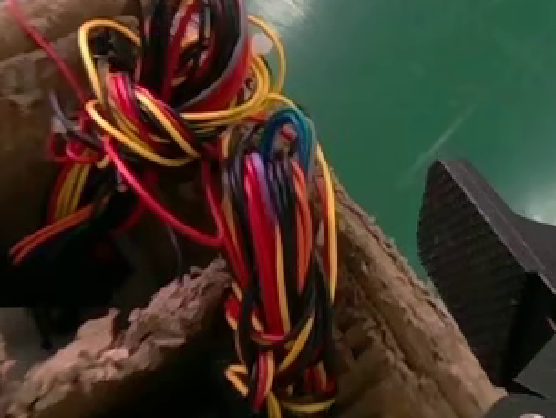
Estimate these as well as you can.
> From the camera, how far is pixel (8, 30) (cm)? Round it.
That's 23 centimeters.
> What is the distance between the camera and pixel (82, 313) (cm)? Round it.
Estimated at 28 centimeters.
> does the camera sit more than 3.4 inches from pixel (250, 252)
Yep.
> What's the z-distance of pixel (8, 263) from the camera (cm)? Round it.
29 centimeters, roughly.
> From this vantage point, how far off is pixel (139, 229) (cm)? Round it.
The camera is 26 centimeters from pixel (139, 229).
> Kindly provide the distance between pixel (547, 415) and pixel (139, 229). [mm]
Around 185 millimeters, point to point.
